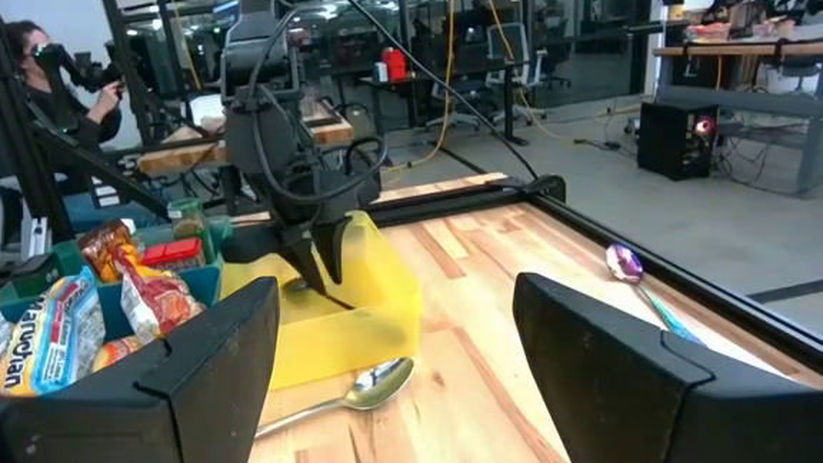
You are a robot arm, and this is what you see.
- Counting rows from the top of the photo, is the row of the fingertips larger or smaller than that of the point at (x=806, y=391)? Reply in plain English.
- The row number is smaller for the fingertips.
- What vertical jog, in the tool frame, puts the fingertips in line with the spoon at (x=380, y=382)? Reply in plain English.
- Around 20.0 cm down, I think.
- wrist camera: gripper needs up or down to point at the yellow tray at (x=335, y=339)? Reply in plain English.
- Down, as the camera sees it.
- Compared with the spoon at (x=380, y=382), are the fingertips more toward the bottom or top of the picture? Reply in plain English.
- The fingertips are closer to the top edge than the spoon at (x=380, y=382).
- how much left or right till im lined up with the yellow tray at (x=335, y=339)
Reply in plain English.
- Just about 3.5 cm to the left.
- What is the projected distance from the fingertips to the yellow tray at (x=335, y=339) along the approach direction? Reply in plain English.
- About 25.5 cm, forward only.
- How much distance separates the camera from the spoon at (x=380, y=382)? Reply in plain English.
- 38.4 cm.
